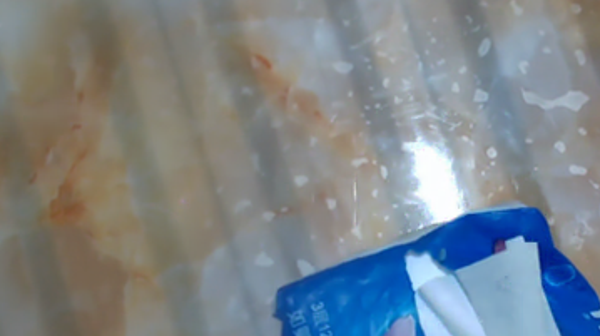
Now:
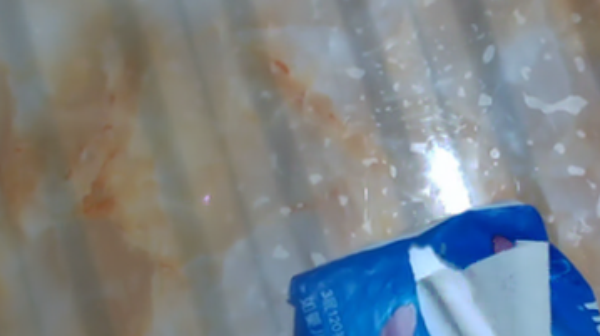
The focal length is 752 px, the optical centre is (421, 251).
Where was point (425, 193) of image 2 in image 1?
[417, 195]
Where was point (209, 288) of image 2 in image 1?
[187, 299]
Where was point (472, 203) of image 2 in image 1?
[468, 205]
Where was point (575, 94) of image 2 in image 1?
[576, 89]
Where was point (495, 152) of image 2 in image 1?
[492, 151]
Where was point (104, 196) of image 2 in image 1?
[72, 201]
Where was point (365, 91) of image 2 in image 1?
[353, 86]
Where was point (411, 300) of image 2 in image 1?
[410, 311]
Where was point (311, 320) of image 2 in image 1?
[301, 335]
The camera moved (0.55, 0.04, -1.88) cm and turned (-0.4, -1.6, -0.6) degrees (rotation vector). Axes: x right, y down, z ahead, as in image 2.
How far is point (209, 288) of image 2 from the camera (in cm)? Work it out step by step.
Match in image 1: (187, 299)
Lens distortion: small
With the camera's turn undone = (187, 299) rotated by (0.4, 1.6, 0.6) degrees = (209, 291)
Shift in y = 291 - 288 = 3 px, too small to triangulate
Depth ~ 30.4 cm
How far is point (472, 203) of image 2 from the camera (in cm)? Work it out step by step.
Match in image 1: (468, 205)
Lens distortion: small
With the camera's turn undone = (468, 205) rotated by (0.4, 1.6, 0.6) degrees = (490, 200)
Shift in x = 490 - 472 = 18 px
Pixels from centre = 490 - 421 = 69 px
Depth = (focal length * move right - pixels from centre * move ahead) / shift = (752 * 0.55 - 69 * (-1.88)) / 18 = (413.6 - (-129.72)) / 18 = 543.32 / 18 = 30.2 cm
